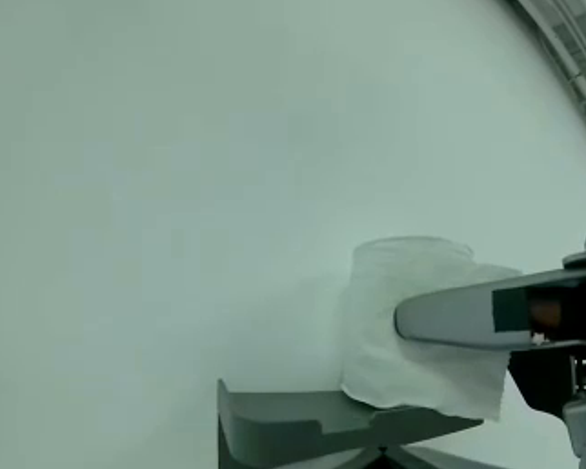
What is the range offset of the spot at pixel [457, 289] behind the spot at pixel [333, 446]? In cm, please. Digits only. 2.2
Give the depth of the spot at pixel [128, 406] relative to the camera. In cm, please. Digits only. 14.7
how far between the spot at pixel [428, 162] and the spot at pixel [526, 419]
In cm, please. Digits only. 43.1
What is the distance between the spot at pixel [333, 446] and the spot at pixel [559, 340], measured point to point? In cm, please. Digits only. 11.0
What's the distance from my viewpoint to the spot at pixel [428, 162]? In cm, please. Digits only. 30.6
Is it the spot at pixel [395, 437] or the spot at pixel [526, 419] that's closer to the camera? spot at pixel [395, 437]
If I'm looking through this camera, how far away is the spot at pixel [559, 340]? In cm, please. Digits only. 7.4
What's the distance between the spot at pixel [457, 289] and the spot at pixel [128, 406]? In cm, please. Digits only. 20.3
